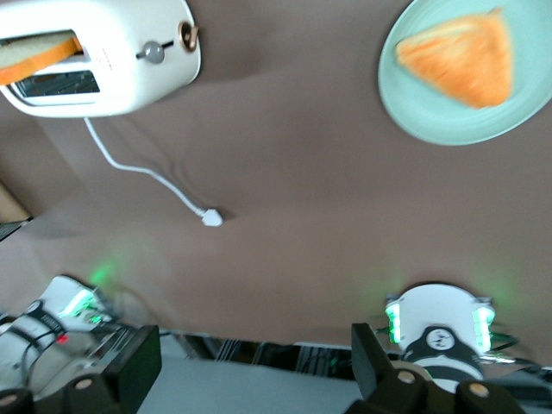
- From where the camera stands, is the point at (252, 16) or the toaster at (99, 55) closer?
- The toaster at (99, 55)
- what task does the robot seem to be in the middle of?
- it seems to be making or serving toast.
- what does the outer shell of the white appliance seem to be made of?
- it looks like it's made of smooth plastic.
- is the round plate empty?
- no, there's a triangular orange-brown piece on it.
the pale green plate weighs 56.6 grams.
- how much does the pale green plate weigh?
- 56.6 grams
- Let me know the depth of the point at (87, 245).
- About 89.0 cm
